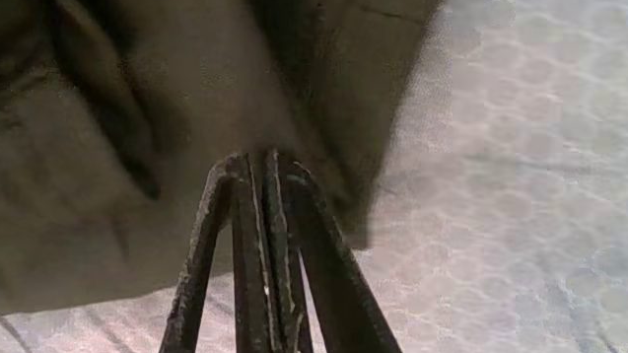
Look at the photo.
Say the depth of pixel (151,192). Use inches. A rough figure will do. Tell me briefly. 5 in, roughly.
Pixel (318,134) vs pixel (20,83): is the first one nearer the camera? No
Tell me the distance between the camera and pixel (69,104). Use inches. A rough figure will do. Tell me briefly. Looks like 5 in.
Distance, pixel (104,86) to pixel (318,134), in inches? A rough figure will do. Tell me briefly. Just about 2 in.
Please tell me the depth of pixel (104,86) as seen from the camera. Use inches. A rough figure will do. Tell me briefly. 5 in from the camera.
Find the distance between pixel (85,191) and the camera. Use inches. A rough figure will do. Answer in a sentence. The camera is 5 in from pixel (85,191).
